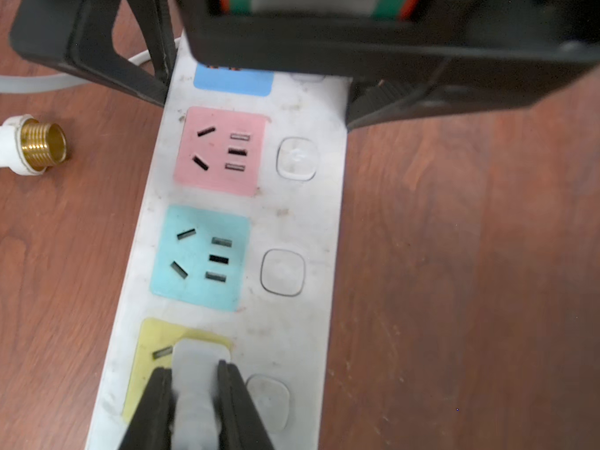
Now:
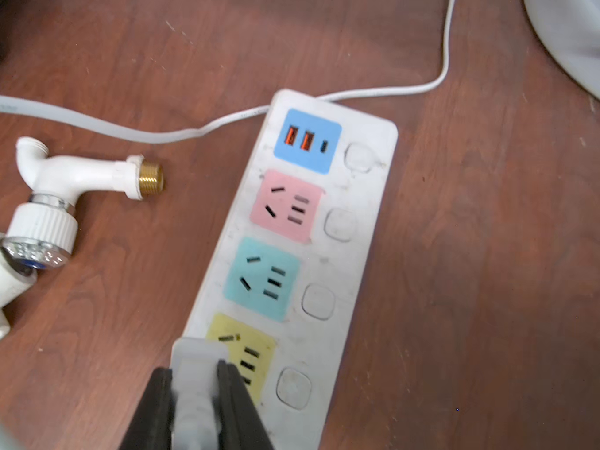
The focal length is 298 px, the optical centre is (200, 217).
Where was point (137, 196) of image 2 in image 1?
[26, 170]
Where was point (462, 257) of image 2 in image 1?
[457, 196]
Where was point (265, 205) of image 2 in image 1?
[193, 156]
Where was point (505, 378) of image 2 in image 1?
[523, 346]
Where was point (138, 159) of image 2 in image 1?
[19, 119]
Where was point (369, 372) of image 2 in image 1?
[350, 361]
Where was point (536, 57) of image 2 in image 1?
out of view
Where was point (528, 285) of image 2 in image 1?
[543, 222]
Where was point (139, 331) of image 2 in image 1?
[48, 348]
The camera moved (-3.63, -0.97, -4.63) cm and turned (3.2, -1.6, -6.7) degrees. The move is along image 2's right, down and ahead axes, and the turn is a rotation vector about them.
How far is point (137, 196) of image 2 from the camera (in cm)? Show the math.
Match in image 1: (26, 170)
Lens distortion: small
With the camera's turn undone = (26, 170) rotated by (-3.2, 1.6, 6.7) degrees = (44, 169)
Disparity in x = 44 - 137 = -93 px
Pixels from centre = 44 - 200 = -156 px
Depth = (focal length * move right - pixels from centre * move ahead) / disparity = (298 * (-3.63) - (-156) * (-4.63)) / (-93) = (-1081.74 - 722.28) / (-93) = -1804.02 / (-93) = 19.4 cm
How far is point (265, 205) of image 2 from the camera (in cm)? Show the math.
Match in image 1: (193, 156)
Lens distortion: small
With the camera's turn undone = (193, 156) rotated by (-3.2, 1.6, 6.7) degrees = (207, 173)
Disparity in x = 207 - 265 = -58 px
Pixels from centre = 207 - 200 = 7 px
Depth = (focal length * move right - pixels from centre * move ahead) / disparity = (298 * (-3.63) - 7 * (-4.63)) / (-58) = (-1081.74 - (-32.41)) / (-58) = -1049.33 / (-58) = 18.1 cm
